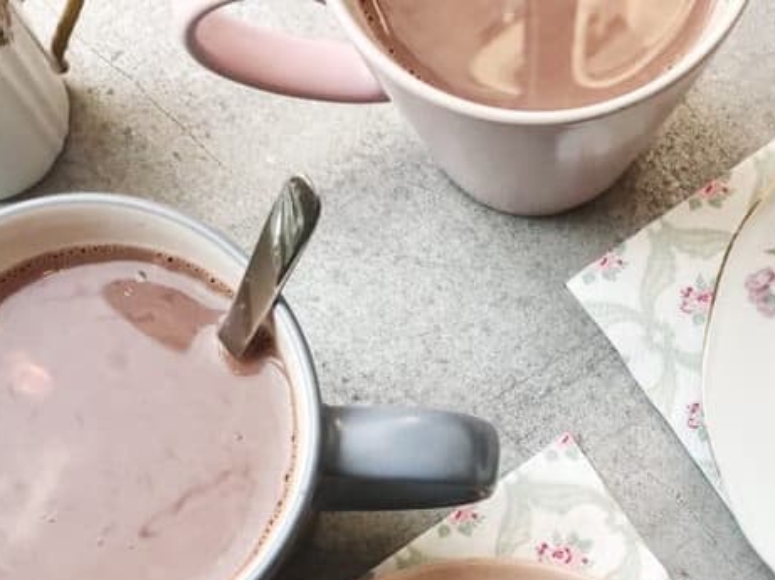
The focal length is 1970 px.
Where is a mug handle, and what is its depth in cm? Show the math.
Location: (404, 459)
Opposite edges: (321, 459), (500, 456)
Span in the image = sqrt((500 - 321)**2 + (459 - 456)**2) = 179 px
True span ~ 4.1 cm
Depth = focal length * true span / span in the image = 1970 * 4.1 / 179 = 45.1 cm
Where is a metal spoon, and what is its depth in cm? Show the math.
Location: (271, 263)
Opposite edges: (231, 353), (308, 182)
Span in the image = sqrt((308 - 231)**2 + (353 - 182)**2) = 188 px
True span ~ 4.3 cm
Depth = focal length * true span / span in the image = 1970 * 4.3 / 188 = 45.1 cm
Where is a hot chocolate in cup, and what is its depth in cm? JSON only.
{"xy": [313, 453], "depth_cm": 45.1}
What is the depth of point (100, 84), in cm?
55.3
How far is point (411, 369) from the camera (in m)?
0.546
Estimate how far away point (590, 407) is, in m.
0.543
